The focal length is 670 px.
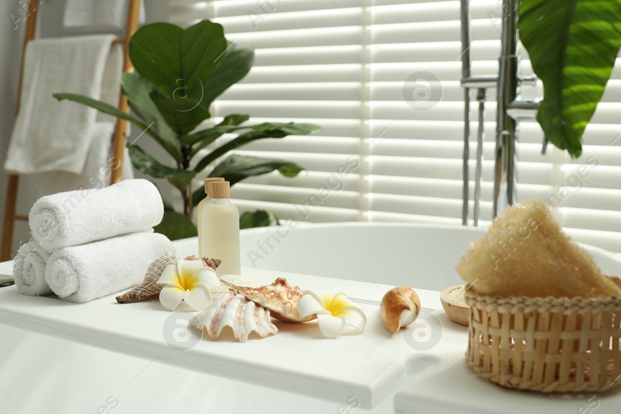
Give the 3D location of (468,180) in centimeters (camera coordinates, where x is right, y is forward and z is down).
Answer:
(36, 152, -6)

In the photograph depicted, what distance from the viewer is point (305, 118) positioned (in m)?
2.03

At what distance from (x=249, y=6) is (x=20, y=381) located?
1.40 meters

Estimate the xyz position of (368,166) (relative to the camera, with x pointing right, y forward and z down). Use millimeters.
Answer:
(167, 1944, -117)

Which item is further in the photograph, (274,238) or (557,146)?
(274,238)

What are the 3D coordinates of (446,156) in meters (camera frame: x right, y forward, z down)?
(0.37, 1.82, -0.14)

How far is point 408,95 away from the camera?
187 centimetres

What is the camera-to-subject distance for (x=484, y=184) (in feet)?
5.89

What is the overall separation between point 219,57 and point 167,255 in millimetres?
915

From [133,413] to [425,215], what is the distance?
1010mm

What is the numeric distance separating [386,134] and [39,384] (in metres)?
1.15

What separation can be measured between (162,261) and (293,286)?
0.61 ft

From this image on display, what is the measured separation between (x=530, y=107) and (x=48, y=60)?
161 centimetres

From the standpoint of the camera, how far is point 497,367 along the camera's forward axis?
2.03 feet

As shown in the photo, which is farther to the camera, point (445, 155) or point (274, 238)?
point (445, 155)

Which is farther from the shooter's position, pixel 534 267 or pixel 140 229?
pixel 140 229

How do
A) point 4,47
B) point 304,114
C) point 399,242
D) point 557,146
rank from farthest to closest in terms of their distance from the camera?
point 4,47 > point 304,114 > point 399,242 > point 557,146

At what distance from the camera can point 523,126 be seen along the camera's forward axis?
1.75 metres

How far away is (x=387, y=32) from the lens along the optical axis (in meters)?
1.89

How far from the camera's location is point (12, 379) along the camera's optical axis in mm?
1086

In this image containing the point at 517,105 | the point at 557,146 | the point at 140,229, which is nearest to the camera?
the point at 557,146

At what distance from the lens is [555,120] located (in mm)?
808

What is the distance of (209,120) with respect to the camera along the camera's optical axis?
222cm
